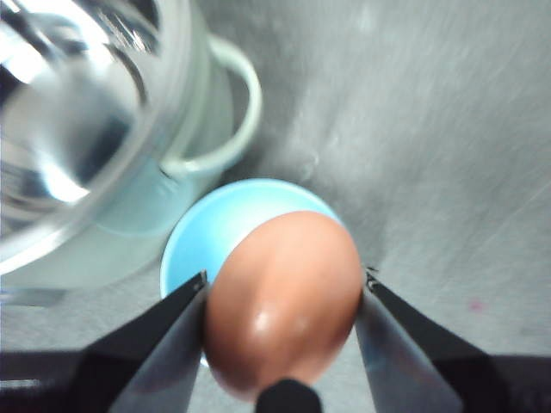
Input: Is pixel (465, 367) more remote from the camera than pixel (432, 175)? Return a boolean.
Output: false
Input: distance from camera to pixel (516, 280), in centimetres? Reply in plain English.
Output: About 28.6 centimeters from the camera.
Input: distance camera pixel (243, 359)
Answer in centimetres. Reply in plain English.
Output: Roughly 9.4 centimeters.
